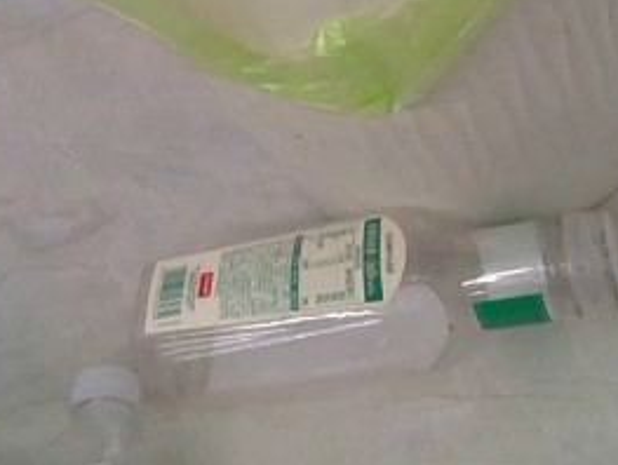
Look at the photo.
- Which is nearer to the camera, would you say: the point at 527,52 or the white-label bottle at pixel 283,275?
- the point at 527,52
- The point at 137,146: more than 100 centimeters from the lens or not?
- nope
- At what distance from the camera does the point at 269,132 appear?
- 38.4 centimeters
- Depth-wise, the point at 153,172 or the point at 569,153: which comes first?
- the point at 569,153
